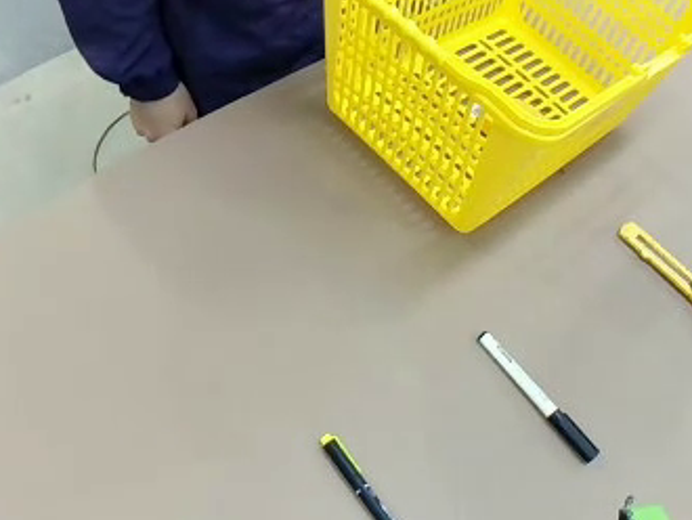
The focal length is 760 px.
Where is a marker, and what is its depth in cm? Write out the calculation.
Pixel: (560, 422)
Edges: (484, 334), (593, 459)
Apparent size = √((593 − 484)² + (459 − 334)²) = 166 px
Real size ≈ 13.5 cm
Distance from the camera = focal length × real size / apparent size = 760 × 13.5 / 166 = 61.8 cm
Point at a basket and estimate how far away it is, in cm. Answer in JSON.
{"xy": [506, 15], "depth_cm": 81.5}
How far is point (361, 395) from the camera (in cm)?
57.7
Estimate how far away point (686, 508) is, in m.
0.58
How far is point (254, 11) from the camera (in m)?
0.78
